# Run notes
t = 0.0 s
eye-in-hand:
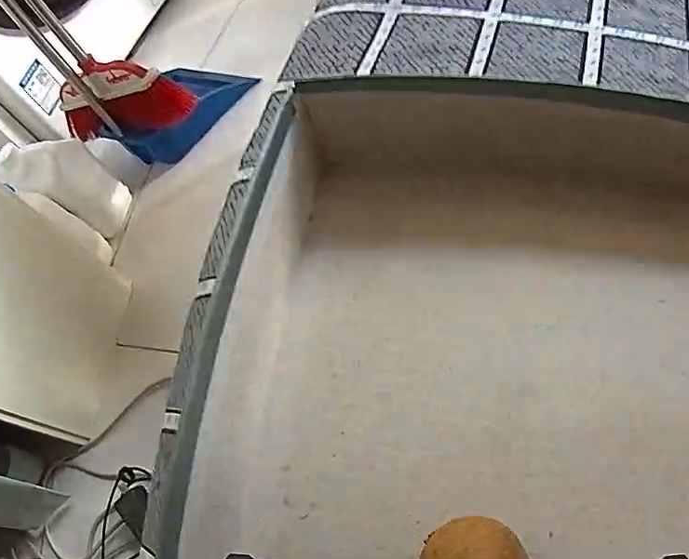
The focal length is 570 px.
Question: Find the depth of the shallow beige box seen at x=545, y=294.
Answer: Estimated at 6 inches.

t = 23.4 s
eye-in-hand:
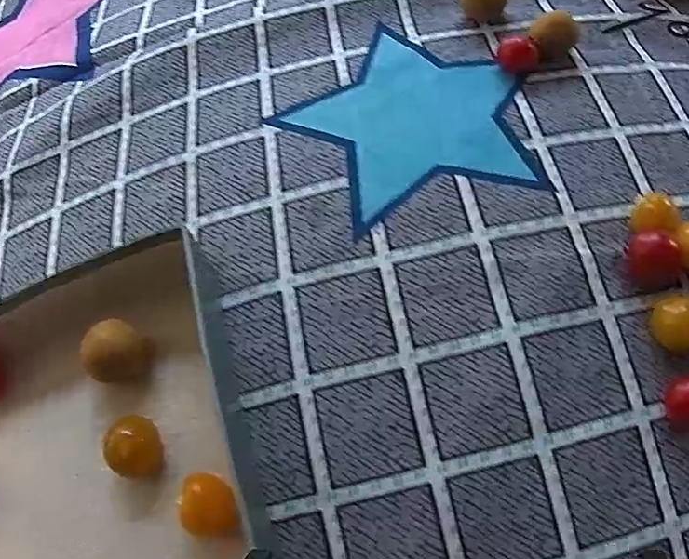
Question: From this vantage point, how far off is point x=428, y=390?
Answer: 8 inches or so.

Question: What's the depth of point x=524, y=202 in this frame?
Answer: The camera is 9 inches from point x=524, y=202.

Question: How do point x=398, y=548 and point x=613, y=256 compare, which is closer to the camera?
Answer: Closer: point x=398, y=548

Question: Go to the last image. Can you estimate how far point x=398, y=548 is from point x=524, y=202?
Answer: 6 inches

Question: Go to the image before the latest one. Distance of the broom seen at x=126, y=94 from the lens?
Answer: 34 inches from the camera.

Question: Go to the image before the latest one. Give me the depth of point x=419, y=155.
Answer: The depth is 7 inches.

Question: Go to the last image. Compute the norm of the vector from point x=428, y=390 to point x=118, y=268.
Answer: Somewhere around 5 inches.

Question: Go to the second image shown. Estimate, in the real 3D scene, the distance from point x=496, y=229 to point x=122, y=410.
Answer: Somewhere around 7 inches.

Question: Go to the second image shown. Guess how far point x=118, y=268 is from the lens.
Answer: The depth is 9 inches.

